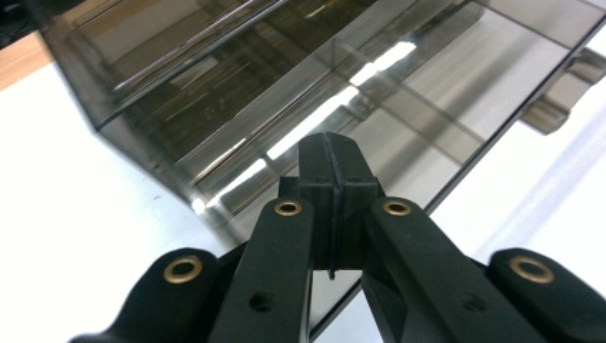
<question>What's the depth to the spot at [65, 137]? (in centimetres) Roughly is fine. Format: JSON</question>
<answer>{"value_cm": 23}</answer>
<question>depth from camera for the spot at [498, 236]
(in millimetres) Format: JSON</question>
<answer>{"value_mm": 159}</answer>
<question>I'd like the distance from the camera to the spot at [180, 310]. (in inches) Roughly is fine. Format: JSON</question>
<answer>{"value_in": 2}</answer>
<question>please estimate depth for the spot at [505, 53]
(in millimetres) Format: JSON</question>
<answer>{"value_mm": 210}</answer>
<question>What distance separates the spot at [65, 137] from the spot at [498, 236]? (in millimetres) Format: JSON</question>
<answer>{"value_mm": 291}</answer>
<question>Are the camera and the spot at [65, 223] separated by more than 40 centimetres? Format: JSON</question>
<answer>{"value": false}</answer>
